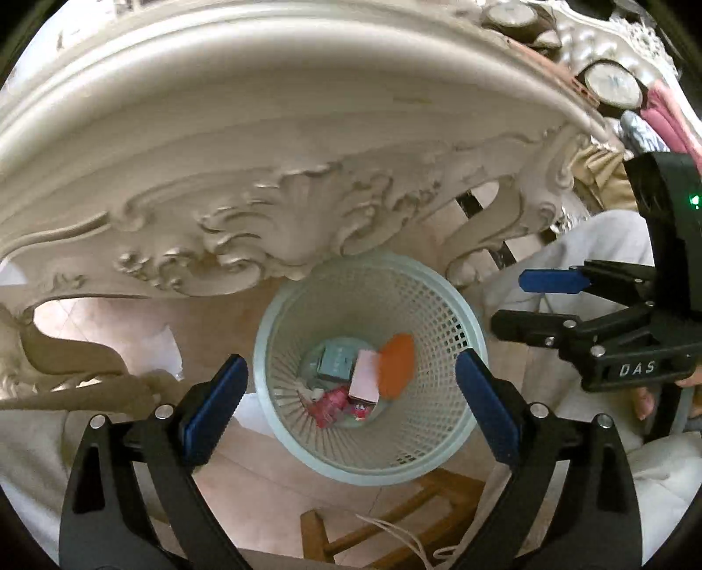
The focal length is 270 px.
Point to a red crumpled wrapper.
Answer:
[329,403]

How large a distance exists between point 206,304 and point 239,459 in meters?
0.295

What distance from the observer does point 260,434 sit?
15.71 inches

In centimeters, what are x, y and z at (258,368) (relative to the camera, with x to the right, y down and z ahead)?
(-8.3, 7.5, 22.4)

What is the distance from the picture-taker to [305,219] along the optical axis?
15.9 centimetres

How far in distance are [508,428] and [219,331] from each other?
1.596 ft

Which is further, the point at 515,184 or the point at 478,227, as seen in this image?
the point at 478,227

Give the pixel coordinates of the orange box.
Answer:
[396,364]

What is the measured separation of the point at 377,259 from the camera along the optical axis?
306 millimetres

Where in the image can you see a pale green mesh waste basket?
[438, 438]

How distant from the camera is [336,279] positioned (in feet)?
1.005

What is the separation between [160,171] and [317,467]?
0.787 ft

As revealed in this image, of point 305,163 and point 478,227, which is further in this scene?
point 478,227

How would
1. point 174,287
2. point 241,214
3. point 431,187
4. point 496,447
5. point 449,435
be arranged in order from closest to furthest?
point 496,447 < point 241,214 < point 174,287 < point 431,187 < point 449,435

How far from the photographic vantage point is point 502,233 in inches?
15.01

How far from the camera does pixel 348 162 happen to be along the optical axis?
12.8 cm

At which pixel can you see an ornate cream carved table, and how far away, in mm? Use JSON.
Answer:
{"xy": [263, 175], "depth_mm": 114}

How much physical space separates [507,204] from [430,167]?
243 mm

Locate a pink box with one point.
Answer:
(366, 373)

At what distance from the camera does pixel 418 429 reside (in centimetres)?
28.4

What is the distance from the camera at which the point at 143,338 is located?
402mm

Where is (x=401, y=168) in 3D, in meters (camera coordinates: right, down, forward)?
(0.032, -0.074, 0.157)

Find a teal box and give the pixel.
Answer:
(335, 362)
